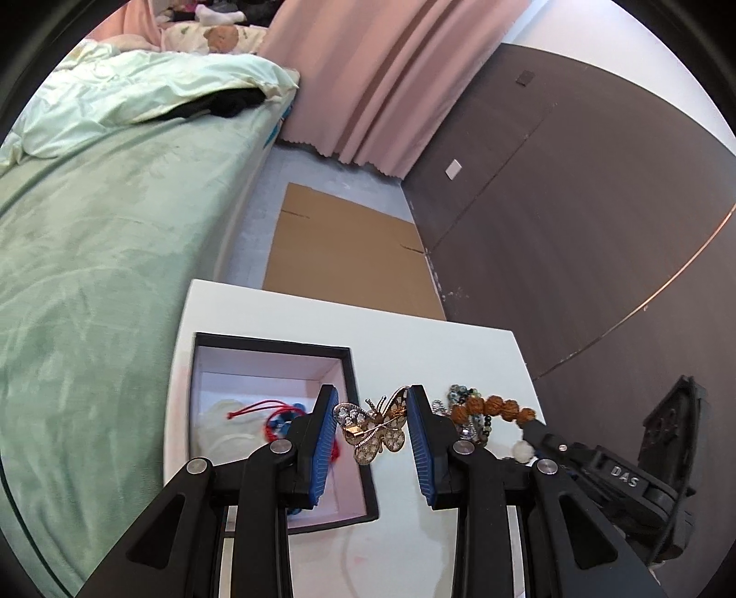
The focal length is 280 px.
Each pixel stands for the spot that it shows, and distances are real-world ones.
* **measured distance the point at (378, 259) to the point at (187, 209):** 90 centimetres.
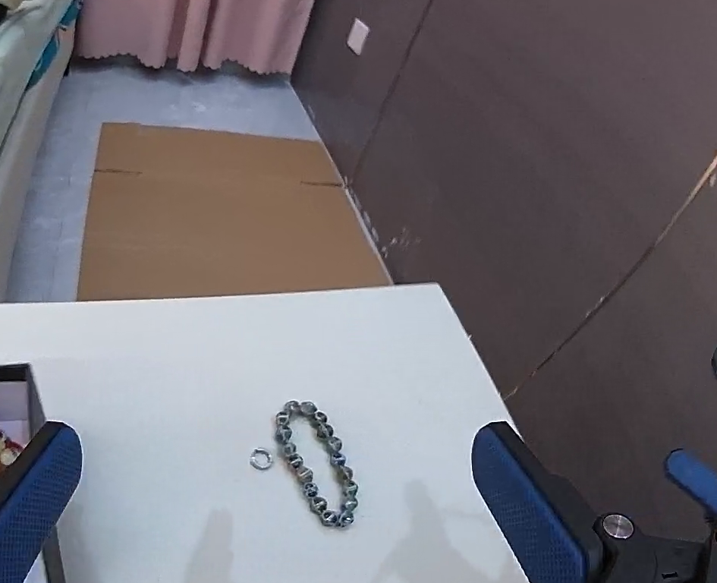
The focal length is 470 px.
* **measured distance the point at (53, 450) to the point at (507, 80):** 87 centimetres.
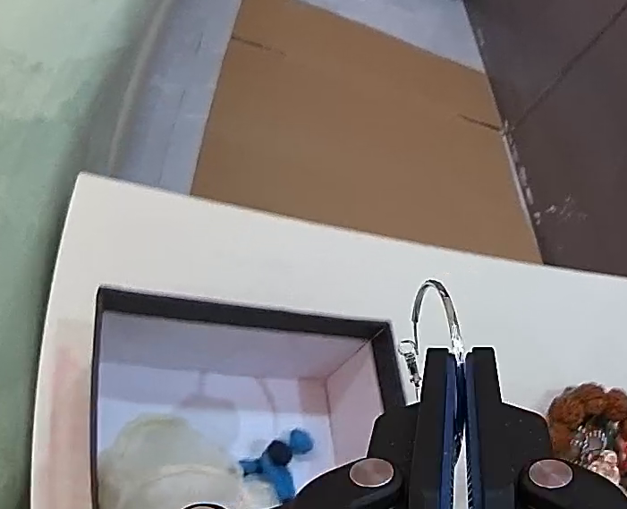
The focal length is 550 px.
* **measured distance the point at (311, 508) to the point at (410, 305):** 22 centimetres.
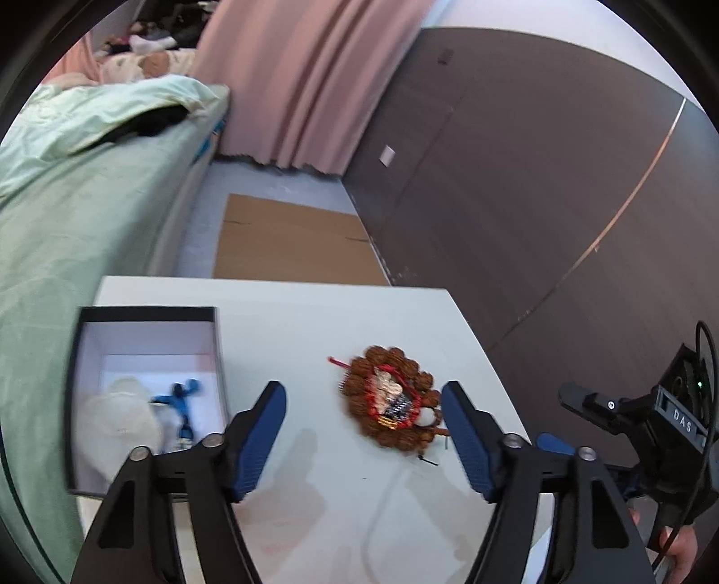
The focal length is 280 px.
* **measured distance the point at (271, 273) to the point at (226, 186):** 64 centimetres.
